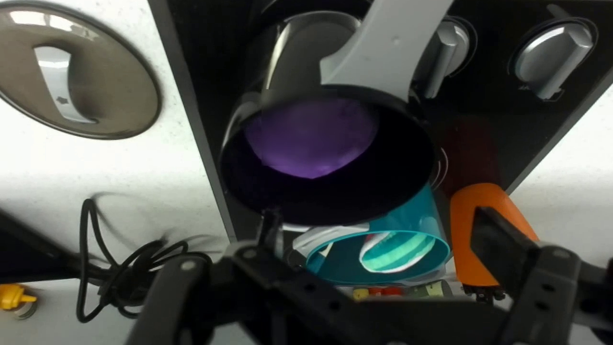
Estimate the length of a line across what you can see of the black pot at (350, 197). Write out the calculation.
Real size ≈ 12.9 cm
Opposite edges: (253, 41), (362, 221)
Size in pixels = √((362 - 253)² + (221 - 41)²) = 210 px
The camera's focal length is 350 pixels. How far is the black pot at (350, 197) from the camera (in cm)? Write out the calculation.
Distance = focal length × real size / size in pixels = 350 × 12.9 / 210 = 21.5 cm
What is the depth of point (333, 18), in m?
0.197
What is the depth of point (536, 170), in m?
0.334
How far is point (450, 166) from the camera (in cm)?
31.8
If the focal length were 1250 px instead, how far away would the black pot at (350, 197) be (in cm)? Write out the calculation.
Distance = focal length × real size / size in pixels = 1250 × 12.9 / 210 = 76.8 cm
